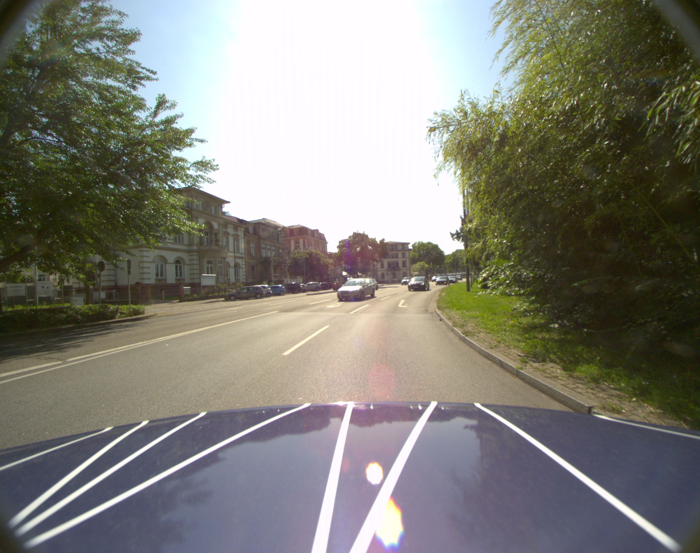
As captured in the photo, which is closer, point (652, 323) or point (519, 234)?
point (652, 323)

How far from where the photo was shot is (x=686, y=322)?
11.0ft

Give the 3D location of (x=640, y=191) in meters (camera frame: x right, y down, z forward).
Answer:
(4.74, -1.44, 4.04)

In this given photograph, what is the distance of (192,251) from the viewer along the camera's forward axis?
3247 centimetres

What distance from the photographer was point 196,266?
32.8 meters

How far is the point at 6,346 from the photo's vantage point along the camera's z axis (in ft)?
25.8

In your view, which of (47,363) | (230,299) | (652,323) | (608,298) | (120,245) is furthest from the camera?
(230,299)

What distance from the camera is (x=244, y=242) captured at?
43491 millimetres

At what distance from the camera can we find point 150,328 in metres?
10.1

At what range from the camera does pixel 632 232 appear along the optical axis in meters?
3.88

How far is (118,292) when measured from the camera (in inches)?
1074

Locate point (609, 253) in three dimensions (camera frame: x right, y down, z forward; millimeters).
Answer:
(5196, -521, 4942)

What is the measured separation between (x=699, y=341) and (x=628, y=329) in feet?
2.36

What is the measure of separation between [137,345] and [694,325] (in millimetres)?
11557

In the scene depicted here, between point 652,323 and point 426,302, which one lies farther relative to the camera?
point 426,302

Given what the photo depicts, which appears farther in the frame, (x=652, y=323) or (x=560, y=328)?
(x=560, y=328)

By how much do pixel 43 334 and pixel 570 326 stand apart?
54.3 ft

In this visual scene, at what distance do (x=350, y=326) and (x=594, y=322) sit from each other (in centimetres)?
604

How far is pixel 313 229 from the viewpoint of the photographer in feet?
255

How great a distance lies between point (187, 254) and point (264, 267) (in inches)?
651

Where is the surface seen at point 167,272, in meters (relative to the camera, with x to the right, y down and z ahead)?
(-22.24, -0.79, 29.74)

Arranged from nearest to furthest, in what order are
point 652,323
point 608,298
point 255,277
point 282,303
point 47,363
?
point 652,323
point 608,298
point 47,363
point 282,303
point 255,277

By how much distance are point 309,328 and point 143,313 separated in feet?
36.5
